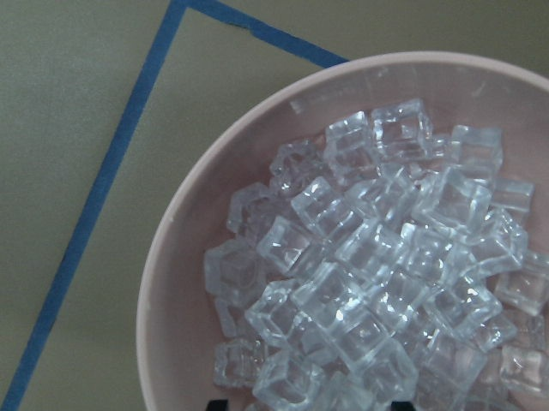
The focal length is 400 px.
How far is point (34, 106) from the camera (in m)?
0.233
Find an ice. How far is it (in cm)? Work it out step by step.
Position in the image: (290, 380)
Edge pixels: (261, 369), (316, 396)
Size in the image = sqrt((316 - 261)^2 + (396 - 369)^2) = 61 px
Physical size ≈ 2.8 cm
Depth = focal length * physical size / size in the image = 400 * 2.8 / 61 = 18.4 cm
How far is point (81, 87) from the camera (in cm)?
23.2
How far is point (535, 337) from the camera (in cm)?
18.7
